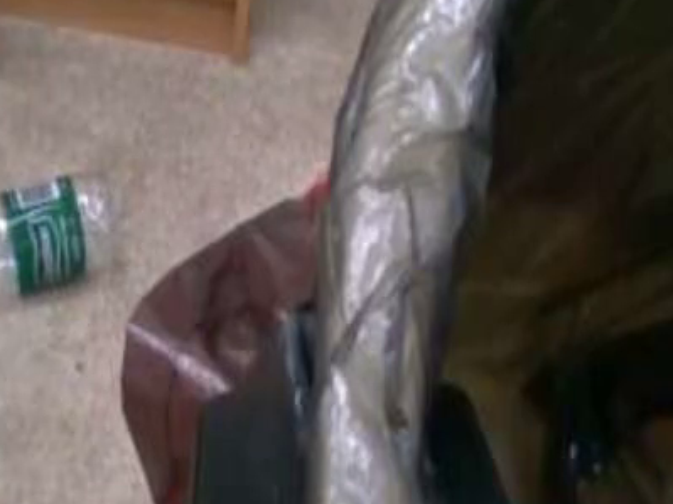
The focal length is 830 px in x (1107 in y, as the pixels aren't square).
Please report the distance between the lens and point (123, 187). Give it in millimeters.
I'd say 739 mm.
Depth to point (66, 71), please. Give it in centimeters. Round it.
85 cm, roughly.
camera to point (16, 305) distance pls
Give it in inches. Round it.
Roughly 24 in.
